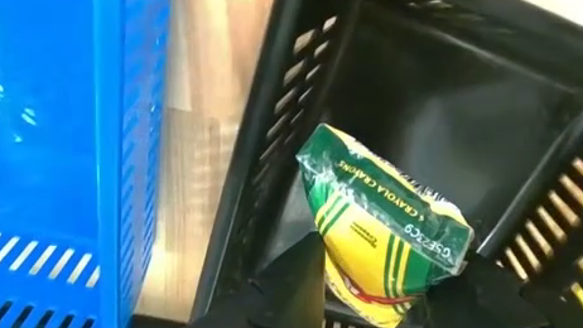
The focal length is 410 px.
**the green-and-yellow crayon pack at (x=386, y=227) or the blue basket at (x=32, y=133) nearer to camera**
green-and-yellow crayon pack

**How far apart, point to point, are pixel (x=174, y=90) and the black basket at (x=461, y=82), in millimeters? Digits only.**
89

**What's the distance from my viewpoint to the black basket at (x=461, y=82), in millimeters? Digits only.**
119

